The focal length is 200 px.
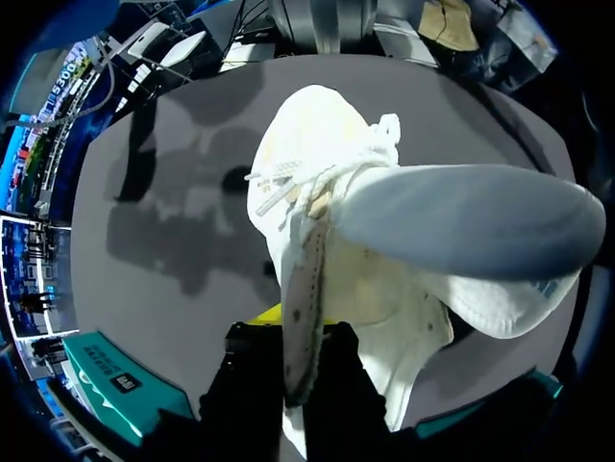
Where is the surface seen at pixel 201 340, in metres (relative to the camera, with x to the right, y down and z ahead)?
(-0.145, 0.159, 0.238)

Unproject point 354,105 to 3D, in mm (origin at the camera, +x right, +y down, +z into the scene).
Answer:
(72, -171, 234)

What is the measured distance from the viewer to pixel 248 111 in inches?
10.18

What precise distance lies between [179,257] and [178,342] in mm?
140

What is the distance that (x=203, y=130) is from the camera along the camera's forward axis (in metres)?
0.269

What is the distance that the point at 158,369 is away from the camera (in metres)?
0.247

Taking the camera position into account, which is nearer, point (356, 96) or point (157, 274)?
point (356, 96)

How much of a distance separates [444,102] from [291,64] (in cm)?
25.8

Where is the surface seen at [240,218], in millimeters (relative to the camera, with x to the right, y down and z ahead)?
(-75, -15, 244)

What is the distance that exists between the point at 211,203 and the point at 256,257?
0.315 feet

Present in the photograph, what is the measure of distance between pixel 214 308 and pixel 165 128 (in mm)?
334

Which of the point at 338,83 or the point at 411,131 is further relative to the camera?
the point at 338,83

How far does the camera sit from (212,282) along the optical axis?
24.2 cm

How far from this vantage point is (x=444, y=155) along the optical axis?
0.209 metres

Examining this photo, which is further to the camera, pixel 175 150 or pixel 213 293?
pixel 175 150

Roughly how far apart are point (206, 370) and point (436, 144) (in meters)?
0.465

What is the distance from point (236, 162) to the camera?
0.827 feet

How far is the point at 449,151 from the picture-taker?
20.8 centimetres

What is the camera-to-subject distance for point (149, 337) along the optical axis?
25.5 cm

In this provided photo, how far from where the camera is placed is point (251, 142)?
252 mm

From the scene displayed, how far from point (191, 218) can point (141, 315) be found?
8.60 inches
